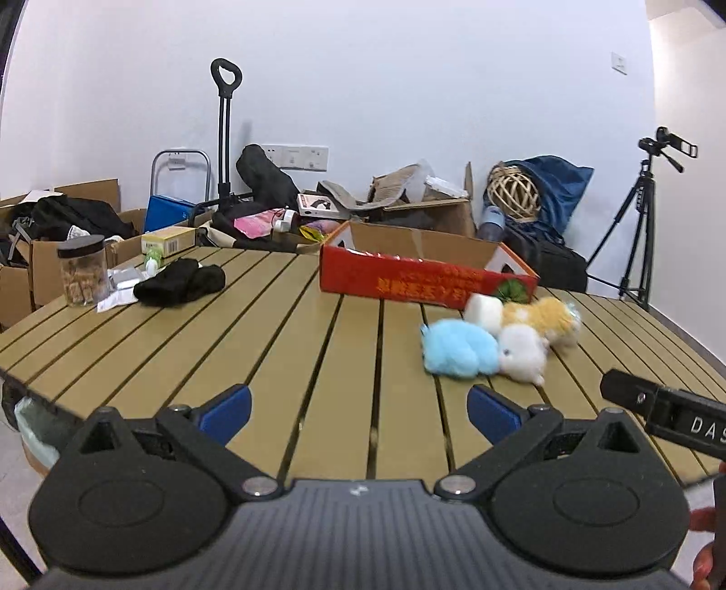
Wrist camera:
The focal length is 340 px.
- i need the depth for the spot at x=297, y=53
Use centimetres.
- about 101.2 cm
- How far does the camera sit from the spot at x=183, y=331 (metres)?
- about 0.370 m
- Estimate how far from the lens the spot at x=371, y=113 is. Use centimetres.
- about 109.2 cm
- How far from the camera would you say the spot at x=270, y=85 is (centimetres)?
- about 106.5 cm
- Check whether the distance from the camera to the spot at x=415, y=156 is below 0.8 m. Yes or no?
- no
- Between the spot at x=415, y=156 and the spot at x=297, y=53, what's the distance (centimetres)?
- about 61.3 cm
